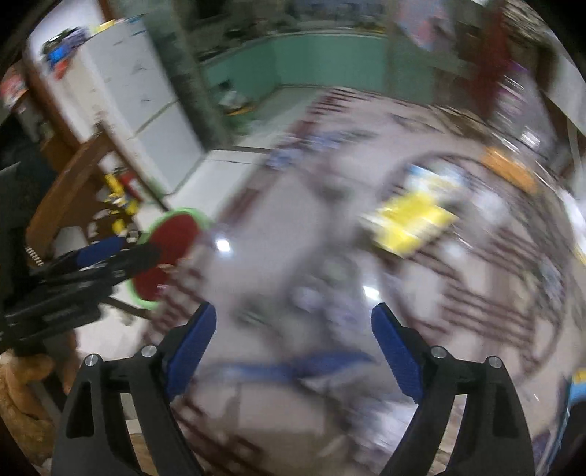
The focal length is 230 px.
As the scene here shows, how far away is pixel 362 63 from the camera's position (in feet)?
5.625

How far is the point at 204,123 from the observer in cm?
160.1

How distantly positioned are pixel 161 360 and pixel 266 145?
1.842 meters

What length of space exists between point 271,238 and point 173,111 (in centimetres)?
163.5

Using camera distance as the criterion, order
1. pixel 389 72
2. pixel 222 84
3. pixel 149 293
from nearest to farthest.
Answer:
pixel 149 293, pixel 389 72, pixel 222 84

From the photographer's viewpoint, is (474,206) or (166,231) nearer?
(474,206)

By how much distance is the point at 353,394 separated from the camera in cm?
20.2

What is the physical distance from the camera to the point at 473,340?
19.9 centimetres

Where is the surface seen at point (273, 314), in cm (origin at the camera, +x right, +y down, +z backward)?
(-2.4, 8.2, -26.4)

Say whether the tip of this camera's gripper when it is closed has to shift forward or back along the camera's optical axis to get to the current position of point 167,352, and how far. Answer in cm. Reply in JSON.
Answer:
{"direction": "back", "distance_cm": 6.2}

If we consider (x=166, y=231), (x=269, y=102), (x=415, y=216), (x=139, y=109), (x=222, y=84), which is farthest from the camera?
(x=269, y=102)

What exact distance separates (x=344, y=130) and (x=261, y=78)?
91.36 inches

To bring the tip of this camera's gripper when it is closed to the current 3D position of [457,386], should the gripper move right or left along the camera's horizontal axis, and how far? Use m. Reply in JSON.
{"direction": "right", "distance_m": 0.057}

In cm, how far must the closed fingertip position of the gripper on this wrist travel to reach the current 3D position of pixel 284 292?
14.9

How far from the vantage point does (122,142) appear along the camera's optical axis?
3.708 ft

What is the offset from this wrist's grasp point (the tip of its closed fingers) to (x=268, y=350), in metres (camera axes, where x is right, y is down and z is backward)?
(-0.031, 0.085, -0.113)

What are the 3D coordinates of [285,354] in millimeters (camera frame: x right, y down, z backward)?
(-10, 123, -238)

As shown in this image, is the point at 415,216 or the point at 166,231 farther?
the point at 166,231

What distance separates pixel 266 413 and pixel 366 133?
512 mm

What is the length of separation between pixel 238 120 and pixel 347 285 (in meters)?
1.912

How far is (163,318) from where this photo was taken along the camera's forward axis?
28.1cm

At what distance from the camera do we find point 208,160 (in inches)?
68.55

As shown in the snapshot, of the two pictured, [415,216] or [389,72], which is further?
[389,72]

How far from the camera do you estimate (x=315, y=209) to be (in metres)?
0.332

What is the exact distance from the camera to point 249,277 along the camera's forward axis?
29.4cm

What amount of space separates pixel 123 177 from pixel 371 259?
6.420 feet

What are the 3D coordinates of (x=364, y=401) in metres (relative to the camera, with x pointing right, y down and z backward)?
(0.078, 0.169, -0.196)
